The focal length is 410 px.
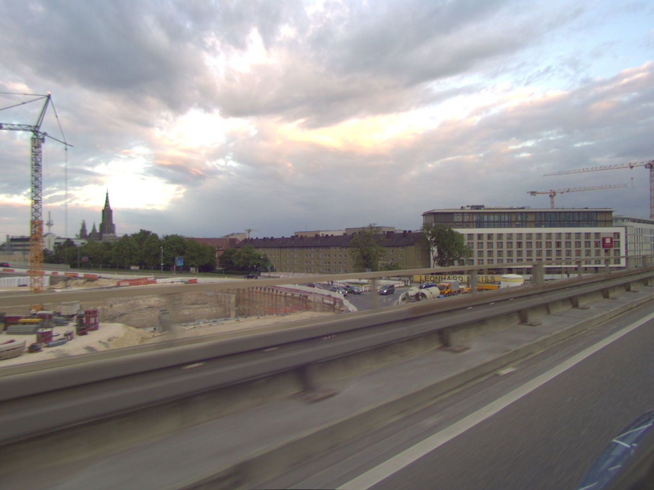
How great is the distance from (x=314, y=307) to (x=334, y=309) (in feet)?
21.7

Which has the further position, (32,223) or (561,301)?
(32,223)

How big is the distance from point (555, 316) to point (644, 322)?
205 centimetres

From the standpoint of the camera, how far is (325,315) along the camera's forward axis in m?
64.0

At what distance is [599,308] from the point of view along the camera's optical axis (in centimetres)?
860

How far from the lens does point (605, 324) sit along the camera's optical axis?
784 cm

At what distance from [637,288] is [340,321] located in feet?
174

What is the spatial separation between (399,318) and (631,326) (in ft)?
164

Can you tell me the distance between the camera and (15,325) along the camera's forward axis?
147 feet

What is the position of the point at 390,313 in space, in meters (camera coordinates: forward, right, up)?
(60.30, 9.28, -9.71)

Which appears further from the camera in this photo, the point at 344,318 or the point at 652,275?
the point at 344,318

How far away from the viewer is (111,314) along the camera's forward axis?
76.3 meters

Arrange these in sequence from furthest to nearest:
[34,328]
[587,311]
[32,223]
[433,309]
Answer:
[32,223], [34,328], [433,309], [587,311]

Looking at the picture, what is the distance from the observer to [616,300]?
32.5 ft

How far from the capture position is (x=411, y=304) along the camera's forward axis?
66.8m

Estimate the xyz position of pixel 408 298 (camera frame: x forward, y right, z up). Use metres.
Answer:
(75.01, 14.66, -9.30)

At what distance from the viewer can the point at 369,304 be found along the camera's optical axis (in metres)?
69.9

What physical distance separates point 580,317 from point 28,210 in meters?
73.5

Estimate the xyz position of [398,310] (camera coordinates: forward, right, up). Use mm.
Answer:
(63840, 10939, -9755)

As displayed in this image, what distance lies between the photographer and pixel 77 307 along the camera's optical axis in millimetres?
73342

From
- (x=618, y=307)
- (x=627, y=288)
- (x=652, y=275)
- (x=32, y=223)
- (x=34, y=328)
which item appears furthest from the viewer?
(x=32, y=223)

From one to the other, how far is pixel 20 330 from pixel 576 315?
5097cm

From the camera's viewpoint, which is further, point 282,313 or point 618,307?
point 282,313
